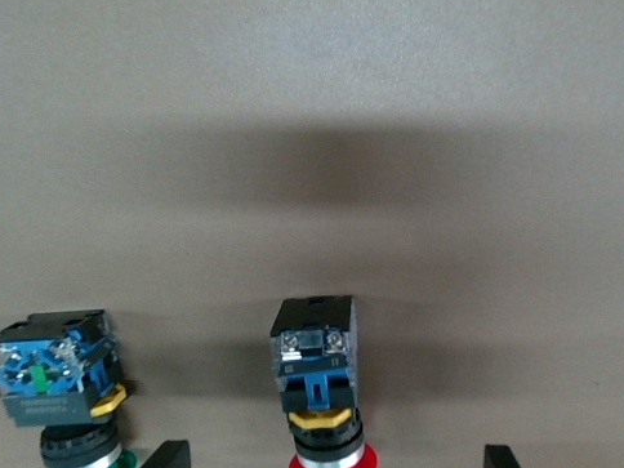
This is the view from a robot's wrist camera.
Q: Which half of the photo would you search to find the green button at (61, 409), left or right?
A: left
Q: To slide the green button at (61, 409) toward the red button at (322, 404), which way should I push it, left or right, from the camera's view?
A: right
